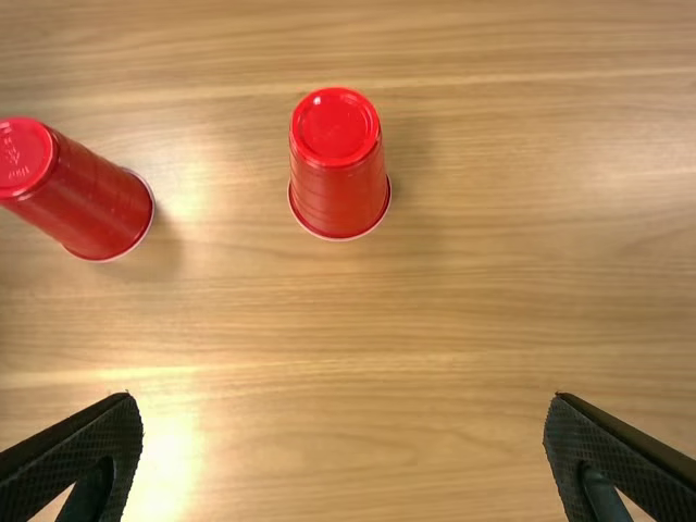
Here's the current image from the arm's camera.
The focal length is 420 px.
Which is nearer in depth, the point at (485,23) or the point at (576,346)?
That would be the point at (576,346).
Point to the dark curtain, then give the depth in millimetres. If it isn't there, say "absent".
absent
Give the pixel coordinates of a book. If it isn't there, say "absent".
absent
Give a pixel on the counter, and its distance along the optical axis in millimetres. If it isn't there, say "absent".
(489,283), 375 millimetres
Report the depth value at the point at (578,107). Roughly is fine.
It's about 413 millimetres away.
